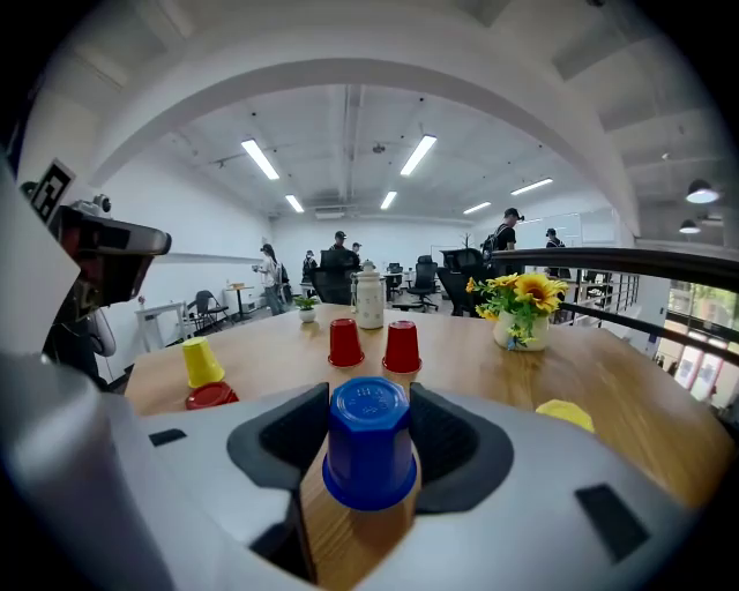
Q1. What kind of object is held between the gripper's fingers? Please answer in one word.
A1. Cup

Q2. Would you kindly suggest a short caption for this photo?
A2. Robot gripper at a wooden office table

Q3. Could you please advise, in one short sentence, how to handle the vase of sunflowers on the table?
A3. Hold the vase firmly by its body and keep it upright, taking care not to crush the flowers.

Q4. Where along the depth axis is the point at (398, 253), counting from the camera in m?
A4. 5.69 meters

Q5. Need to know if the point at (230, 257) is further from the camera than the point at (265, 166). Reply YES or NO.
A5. YES

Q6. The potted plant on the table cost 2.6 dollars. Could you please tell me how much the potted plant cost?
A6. 2.6 dollars

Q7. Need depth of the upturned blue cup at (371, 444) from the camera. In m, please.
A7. 0.07 meters

